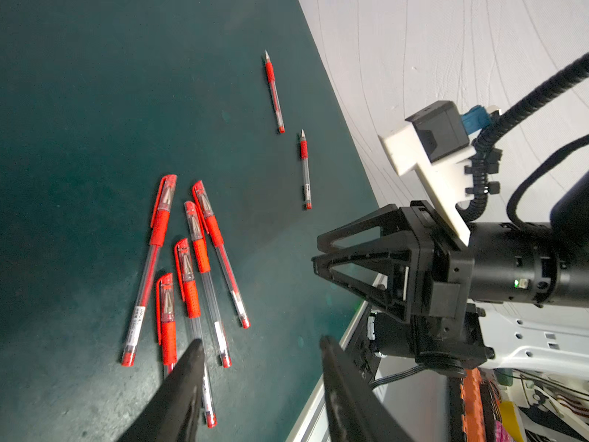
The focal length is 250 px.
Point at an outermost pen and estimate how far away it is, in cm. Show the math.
Pixel: (270, 66)
Opposite edges: (266, 51), (281, 133)
Size in pixels = sqrt((281 - 266)^2 + (133 - 51)^2) = 83 px
Real size ≈ 13.6 cm
Depth = focal length * real size / size in pixels = 250 * 13.6 / 83 = 41.0 cm
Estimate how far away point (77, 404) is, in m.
0.154
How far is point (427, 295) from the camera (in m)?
0.176
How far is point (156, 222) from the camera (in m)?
0.211
